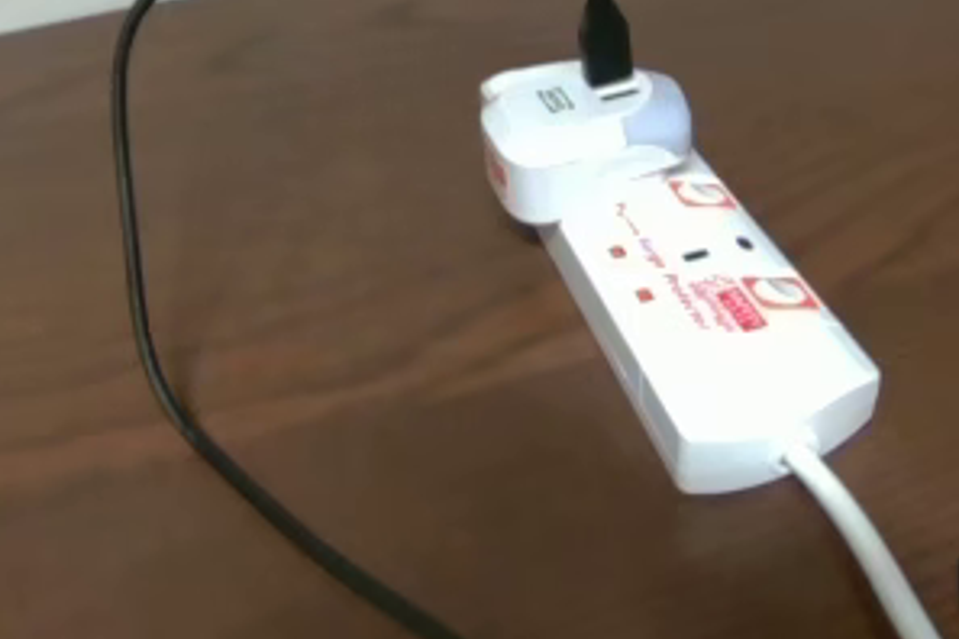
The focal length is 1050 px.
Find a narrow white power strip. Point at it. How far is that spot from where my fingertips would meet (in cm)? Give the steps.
Where the fingertips would meet: pixel (446, 570), depth ≈ 9.5 cm
Narrow white power strip: pixel (750, 379), depth ≈ 28.1 cm
Ahead = object depth − fingertip depth = 28.1 − 9.5 = 18.6 cm
Right of the fingertips ≈ 8.1 cm
Down from the fingertips ≈ 1.7 cm
Distance = √(ahead² + right² + down²) = √(18.6² + 8.1² + 1.7²) = 20.4 cm
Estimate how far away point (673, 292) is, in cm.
31.1
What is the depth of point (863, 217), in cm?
37.6
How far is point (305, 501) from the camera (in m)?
0.30
